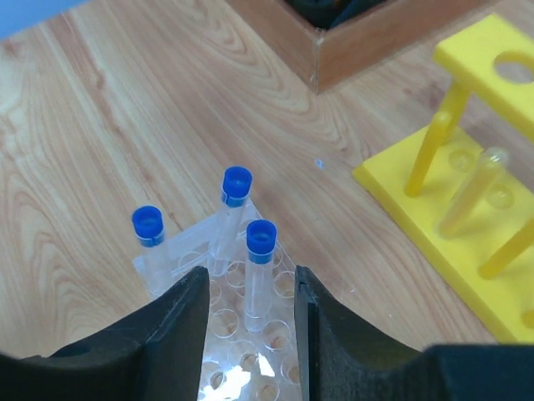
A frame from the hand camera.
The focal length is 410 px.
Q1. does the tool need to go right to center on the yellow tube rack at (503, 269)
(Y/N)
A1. Y

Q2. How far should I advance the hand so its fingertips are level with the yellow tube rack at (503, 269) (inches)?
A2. Roughly 1.5 in

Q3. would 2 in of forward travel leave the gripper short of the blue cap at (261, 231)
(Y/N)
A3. N

